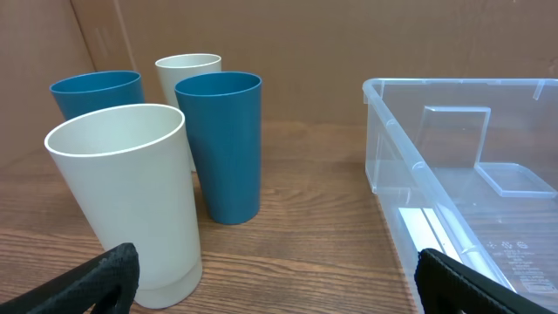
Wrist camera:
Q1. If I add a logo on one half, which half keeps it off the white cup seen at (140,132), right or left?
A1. right

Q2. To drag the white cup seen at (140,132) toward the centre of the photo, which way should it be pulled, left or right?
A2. right

